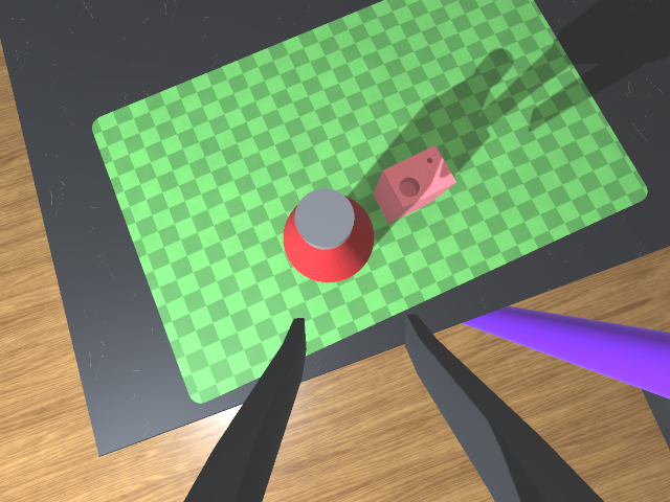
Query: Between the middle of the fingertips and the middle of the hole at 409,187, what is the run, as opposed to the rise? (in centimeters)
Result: 13.7
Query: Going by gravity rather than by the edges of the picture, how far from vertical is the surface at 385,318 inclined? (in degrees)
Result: 88
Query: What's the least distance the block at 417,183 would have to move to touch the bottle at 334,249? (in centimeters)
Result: 5.0
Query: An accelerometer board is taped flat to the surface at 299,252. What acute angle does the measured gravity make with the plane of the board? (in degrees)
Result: 28
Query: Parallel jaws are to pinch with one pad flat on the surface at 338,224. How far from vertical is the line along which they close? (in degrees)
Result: 0
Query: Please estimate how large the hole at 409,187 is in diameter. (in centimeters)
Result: 2.1
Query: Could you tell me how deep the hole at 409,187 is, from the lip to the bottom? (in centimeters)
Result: 1.2
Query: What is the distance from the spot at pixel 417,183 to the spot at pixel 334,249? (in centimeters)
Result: 15.7
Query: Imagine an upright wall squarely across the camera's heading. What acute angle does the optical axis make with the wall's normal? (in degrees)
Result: 84
